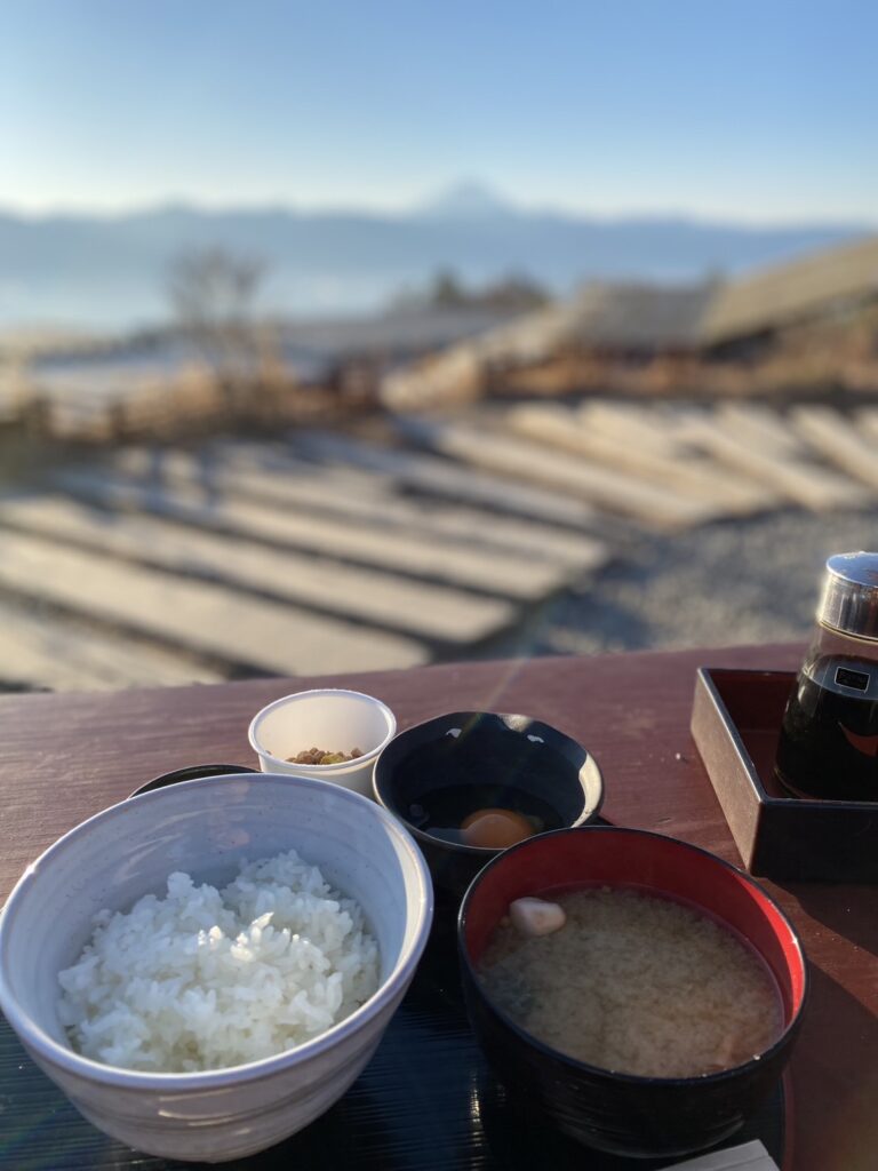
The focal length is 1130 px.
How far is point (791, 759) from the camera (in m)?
0.467
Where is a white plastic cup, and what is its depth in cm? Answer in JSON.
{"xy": [324, 732], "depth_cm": 52.2}
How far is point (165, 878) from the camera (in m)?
0.406
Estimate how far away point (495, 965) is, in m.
0.372
